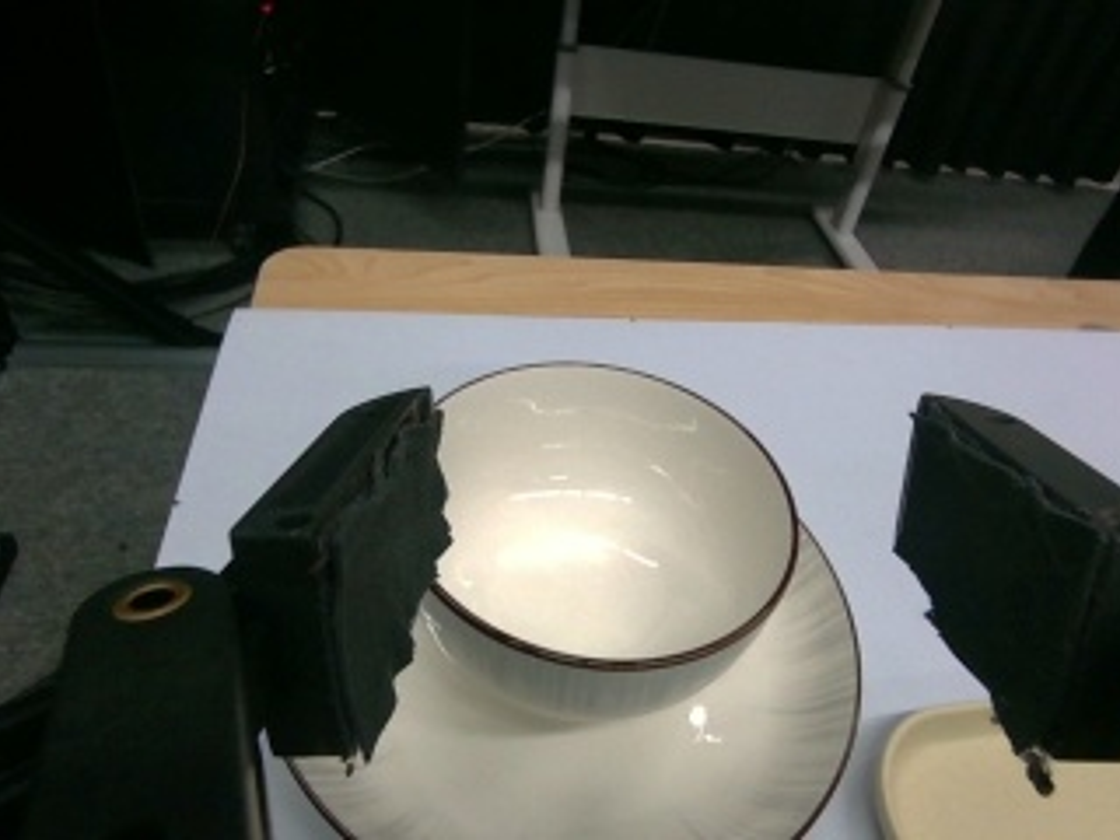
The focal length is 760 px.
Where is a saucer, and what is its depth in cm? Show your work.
Pixel: (722, 764)
Opposite edges: (316, 807), (859, 667)
Size in pixels = sqrt((859 - 316)^2 + (807 - 667)^2) = 561 px
Real size: about 15.6 cm
Distance from the camera = focal length * real size / size in pixels = 760 * 15.6 / 561 = 21.1 cm
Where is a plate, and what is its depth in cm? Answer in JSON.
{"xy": [960, 796], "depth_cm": 23.2}
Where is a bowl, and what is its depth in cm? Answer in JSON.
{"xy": [614, 568], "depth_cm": 27.3}
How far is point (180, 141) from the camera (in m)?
1.159
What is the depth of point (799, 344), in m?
0.415
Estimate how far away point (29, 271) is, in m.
1.164
